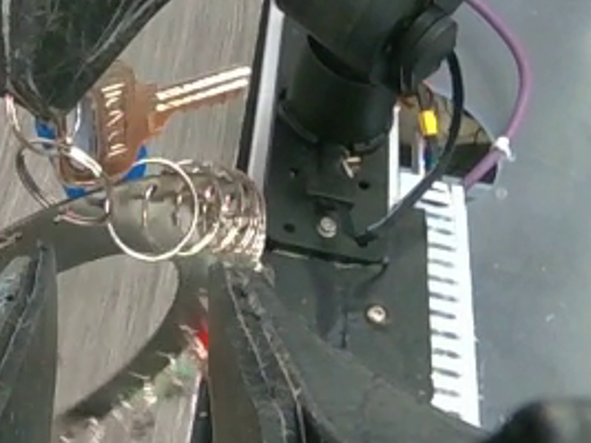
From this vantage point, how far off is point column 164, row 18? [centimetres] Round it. 56
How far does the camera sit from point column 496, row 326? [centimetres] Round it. 48
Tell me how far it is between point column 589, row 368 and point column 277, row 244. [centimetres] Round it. 17
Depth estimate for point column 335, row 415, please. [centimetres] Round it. 8
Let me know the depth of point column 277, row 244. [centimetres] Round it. 47
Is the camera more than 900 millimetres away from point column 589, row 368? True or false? false
